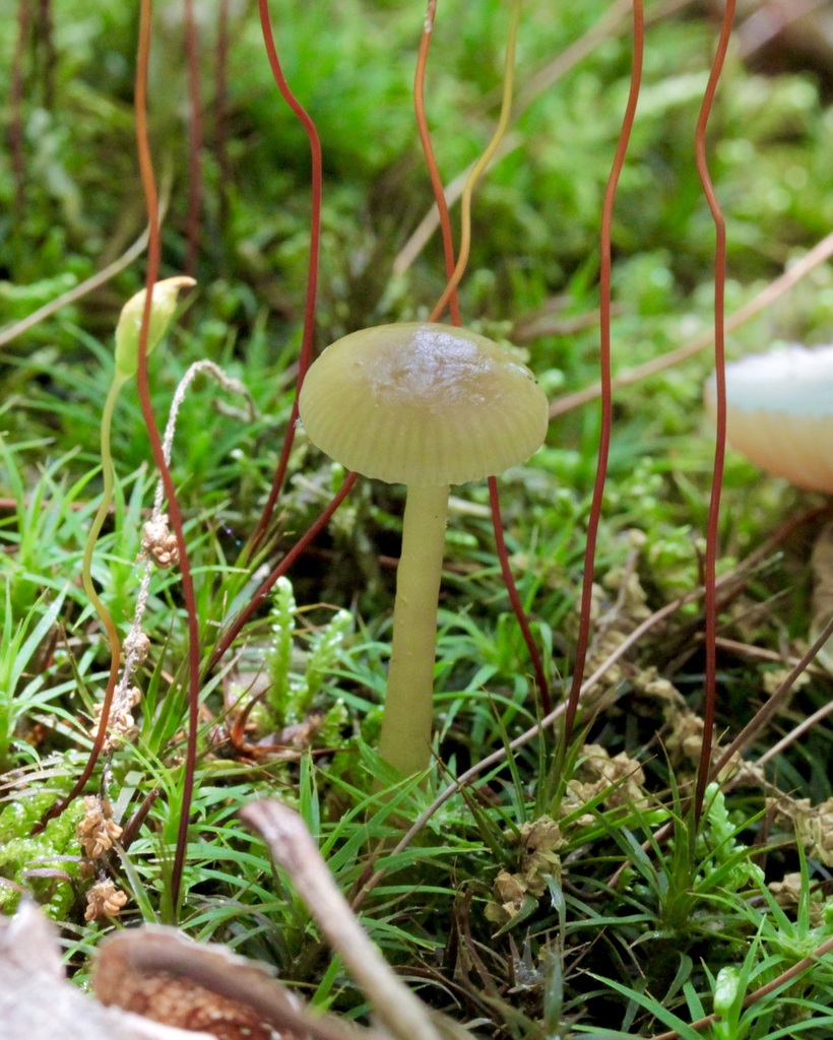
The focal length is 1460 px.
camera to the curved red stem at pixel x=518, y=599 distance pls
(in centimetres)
about 12 cm
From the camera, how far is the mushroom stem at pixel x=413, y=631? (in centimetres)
about 11 cm
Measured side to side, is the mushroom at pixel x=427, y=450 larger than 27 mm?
no
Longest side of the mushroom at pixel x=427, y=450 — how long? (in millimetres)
about 32 mm
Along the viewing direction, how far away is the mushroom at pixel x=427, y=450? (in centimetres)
about 10 cm
